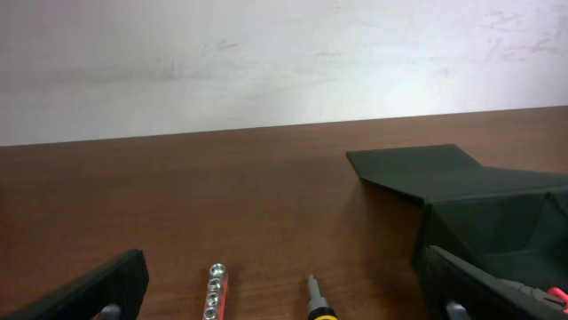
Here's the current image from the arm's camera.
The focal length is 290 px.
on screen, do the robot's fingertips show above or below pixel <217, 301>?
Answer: above
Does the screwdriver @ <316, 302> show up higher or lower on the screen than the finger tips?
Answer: lower
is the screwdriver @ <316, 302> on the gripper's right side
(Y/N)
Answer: Y
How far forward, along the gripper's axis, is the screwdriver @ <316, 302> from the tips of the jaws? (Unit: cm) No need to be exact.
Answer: 10 centimetres
